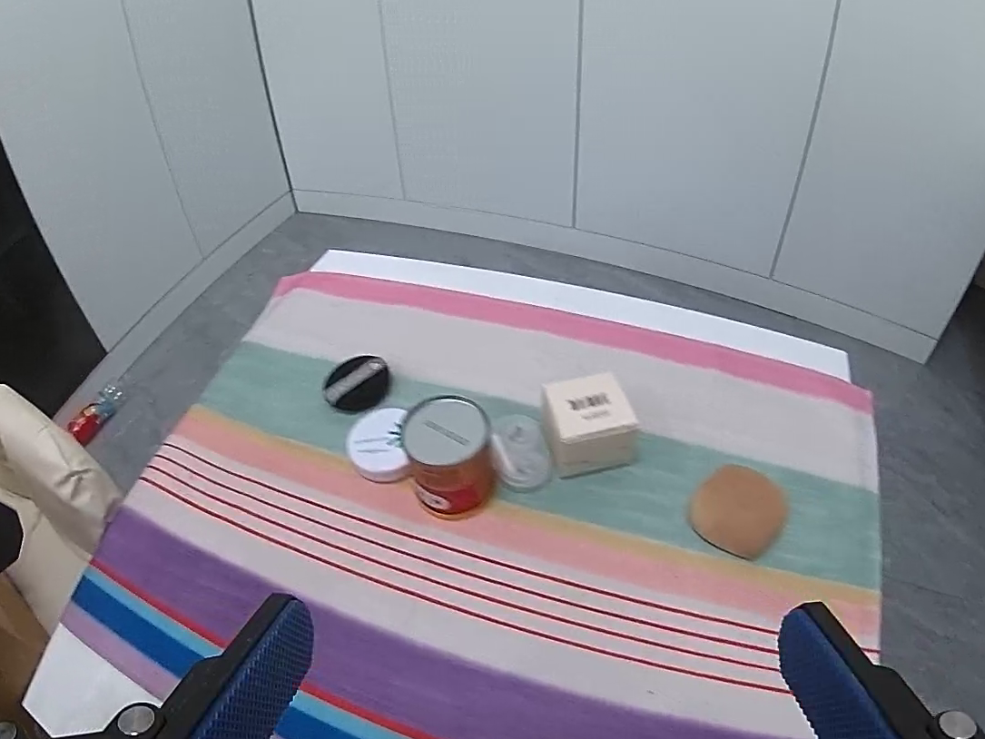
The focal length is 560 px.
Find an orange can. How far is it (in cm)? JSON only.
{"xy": [451, 456], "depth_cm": 32.3}
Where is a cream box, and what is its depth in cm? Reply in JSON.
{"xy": [590, 426], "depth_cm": 35.4}
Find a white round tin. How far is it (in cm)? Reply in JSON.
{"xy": [381, 444], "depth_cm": 38.1}
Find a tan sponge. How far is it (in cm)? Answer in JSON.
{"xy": [737, 510], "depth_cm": 35.3}
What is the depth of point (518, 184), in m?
1.216
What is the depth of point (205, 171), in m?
1.133
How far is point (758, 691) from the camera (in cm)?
29.0
